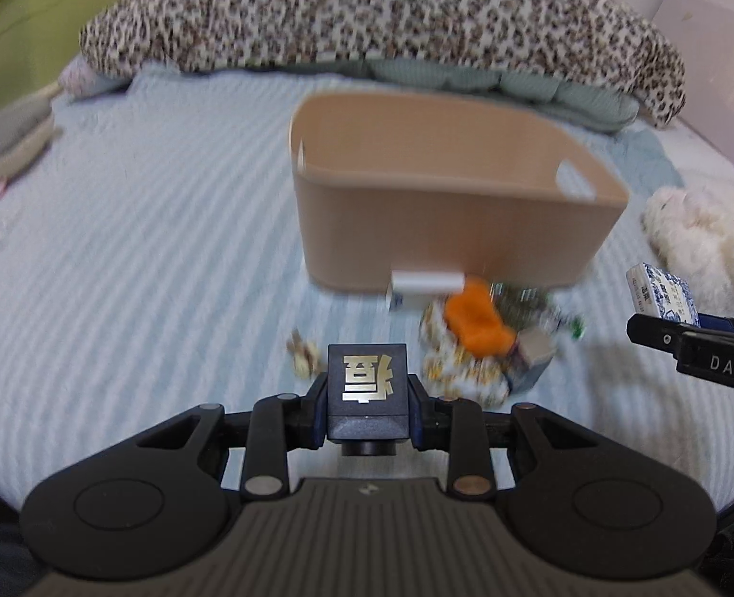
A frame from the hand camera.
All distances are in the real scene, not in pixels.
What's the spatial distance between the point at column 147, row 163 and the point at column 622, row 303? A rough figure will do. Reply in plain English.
Approximately 0.62 metres.
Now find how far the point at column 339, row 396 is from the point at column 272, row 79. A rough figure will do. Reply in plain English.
~0.72 metres
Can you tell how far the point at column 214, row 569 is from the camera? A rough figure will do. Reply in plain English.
Roughly 0.04 metres.
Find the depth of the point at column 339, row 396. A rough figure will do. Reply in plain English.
Close to 0.13 metres.
